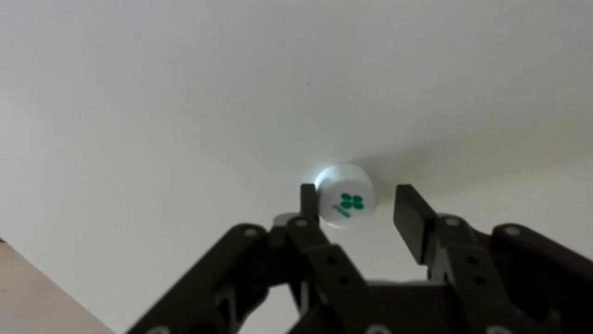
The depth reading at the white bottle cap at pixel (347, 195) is 0.164m.
